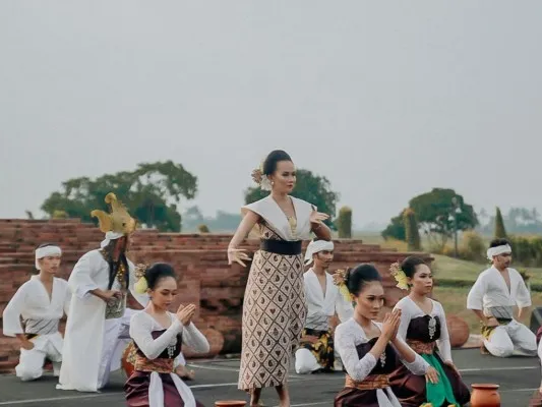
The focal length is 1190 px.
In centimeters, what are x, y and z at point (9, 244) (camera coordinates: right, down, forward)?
(-368, 58, 1669)

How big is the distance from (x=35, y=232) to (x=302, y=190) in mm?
15975

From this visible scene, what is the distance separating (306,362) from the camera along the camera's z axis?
11.5 meters

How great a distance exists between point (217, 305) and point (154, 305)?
7651 millimetres

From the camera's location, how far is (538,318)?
13072mm

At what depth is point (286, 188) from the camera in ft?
25.8

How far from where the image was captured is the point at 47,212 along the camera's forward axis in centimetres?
3599

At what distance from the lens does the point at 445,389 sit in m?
7.36

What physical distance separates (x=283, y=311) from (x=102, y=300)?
9.23ft

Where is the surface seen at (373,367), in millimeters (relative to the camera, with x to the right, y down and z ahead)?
(550, 880, 6392)

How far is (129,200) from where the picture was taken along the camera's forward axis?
3551 centimetres

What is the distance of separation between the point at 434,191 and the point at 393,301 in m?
20.3

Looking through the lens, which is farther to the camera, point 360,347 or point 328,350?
point 328,350

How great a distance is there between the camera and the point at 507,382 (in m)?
10.6

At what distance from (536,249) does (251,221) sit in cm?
2433

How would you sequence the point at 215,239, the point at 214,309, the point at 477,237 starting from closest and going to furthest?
the point at 214,309
the point at 215,239
the point at 477,237

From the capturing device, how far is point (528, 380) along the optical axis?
426 inches

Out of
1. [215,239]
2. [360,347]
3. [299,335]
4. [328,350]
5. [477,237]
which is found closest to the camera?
[360,347]

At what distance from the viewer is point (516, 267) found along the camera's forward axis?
2970 centimetres

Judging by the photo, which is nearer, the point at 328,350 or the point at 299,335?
the point at 299,335

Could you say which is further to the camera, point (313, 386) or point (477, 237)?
point (477, 237)

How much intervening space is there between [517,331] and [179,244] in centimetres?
696

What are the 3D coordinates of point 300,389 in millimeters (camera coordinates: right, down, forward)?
(251, 1578, 10132)
